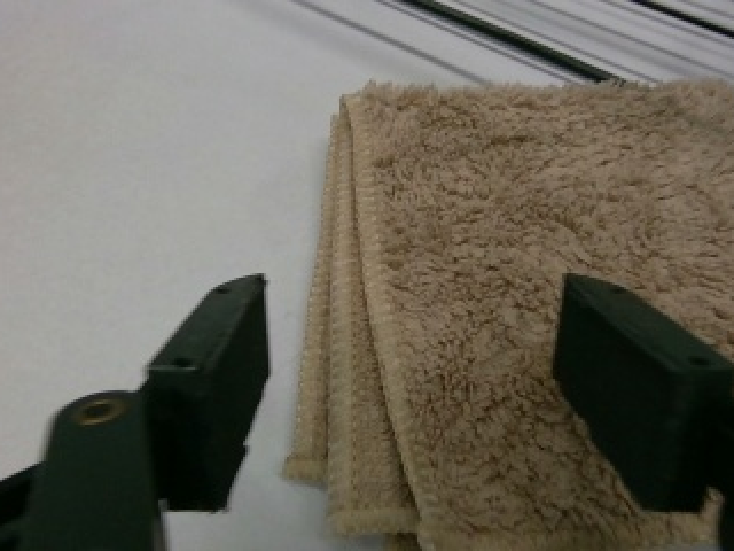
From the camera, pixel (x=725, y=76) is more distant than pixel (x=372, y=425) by 3.0 inches.
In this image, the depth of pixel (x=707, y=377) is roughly 2.4 inches.
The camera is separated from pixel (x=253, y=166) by 6.6 inches.
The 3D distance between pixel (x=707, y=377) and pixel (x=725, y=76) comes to 6.9 inches.
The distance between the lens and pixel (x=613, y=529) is 3.7 inches.
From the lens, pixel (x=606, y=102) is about 6.0 inches away.
